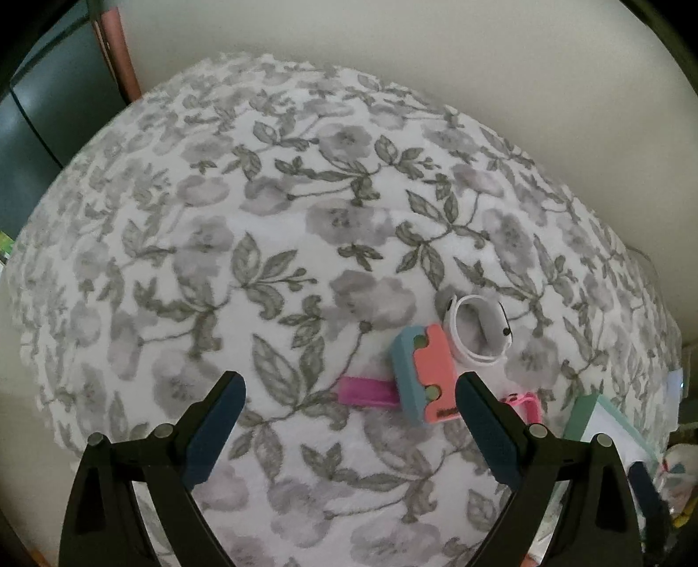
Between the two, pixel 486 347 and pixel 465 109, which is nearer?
pixel 486 347

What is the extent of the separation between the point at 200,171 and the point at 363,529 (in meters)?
0.37

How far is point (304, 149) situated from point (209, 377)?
0.24 metres

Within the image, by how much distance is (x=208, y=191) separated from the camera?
24.0 centimetres

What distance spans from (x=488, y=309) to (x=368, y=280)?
0.10 meters

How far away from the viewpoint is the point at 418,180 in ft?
0.85

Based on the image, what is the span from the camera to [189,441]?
0.06 meters

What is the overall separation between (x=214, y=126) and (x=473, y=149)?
1.107ft

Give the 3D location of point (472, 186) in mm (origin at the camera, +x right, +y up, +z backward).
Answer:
(134, 107, -262)

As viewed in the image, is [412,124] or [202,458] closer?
[202,458]

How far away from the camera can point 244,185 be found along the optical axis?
0.801 feet

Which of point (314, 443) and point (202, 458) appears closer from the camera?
point (202, 458)

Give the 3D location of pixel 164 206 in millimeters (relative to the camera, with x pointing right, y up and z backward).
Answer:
(-194, 84, -231)

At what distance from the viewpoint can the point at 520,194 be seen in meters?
0.27

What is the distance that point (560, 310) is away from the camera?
8.46 inches

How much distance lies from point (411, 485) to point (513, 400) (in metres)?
0.10

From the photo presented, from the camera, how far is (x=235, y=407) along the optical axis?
0.318ft

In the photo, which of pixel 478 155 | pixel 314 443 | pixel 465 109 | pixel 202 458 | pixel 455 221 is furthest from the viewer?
pixel 465 109

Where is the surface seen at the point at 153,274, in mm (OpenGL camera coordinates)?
(-178, 11, -202)

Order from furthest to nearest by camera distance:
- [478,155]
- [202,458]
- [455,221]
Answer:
1. [478,155]
2. [455,221]
3. [202,458]

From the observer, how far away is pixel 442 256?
8.87 inches

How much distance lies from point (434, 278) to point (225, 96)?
0.41m

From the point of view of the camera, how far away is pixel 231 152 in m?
0.26
